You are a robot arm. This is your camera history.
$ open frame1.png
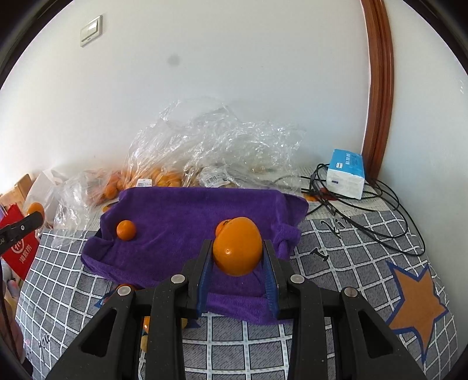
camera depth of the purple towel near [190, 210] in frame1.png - 34.2 cm.
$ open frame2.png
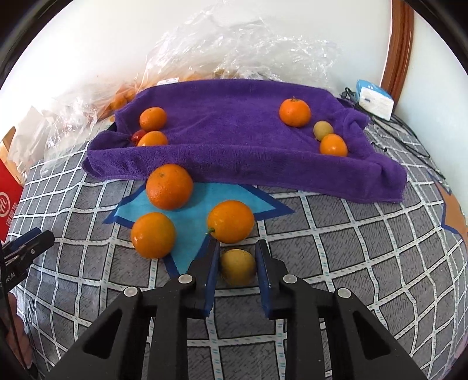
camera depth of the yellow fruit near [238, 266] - 10.1 cm.
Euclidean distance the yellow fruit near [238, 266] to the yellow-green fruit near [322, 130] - 18.0 cm.
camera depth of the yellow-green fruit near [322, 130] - 18.7 cm.
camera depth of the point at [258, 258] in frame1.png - 10.4 cm.
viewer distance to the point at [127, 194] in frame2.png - 15.8 cm.
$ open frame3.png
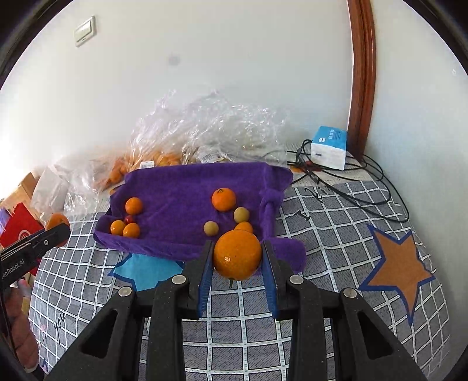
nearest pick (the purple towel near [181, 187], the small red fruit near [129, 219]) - The small red fruit.
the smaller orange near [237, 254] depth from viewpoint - 10.0 cm.
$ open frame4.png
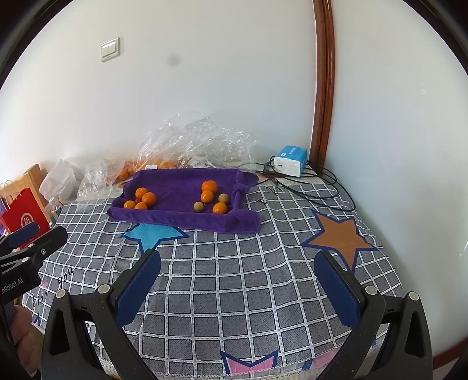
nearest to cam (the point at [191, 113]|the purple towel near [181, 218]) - The purple towel near [181, 218].
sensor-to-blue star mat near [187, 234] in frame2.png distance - 13.6 cm.
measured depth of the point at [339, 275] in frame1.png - 20.3 cm.
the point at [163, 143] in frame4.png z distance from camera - 58.4 cm.
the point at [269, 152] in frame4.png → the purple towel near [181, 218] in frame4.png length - 46.1 cm.
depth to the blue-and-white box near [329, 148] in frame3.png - 36.4 cm.
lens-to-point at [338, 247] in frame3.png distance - 24.1 cm.
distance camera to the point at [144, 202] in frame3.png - 35.9 cm.
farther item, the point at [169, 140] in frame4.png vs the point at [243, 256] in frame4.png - The point at [169, 140] in frame4.png.
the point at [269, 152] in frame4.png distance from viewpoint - 69.0 cm.
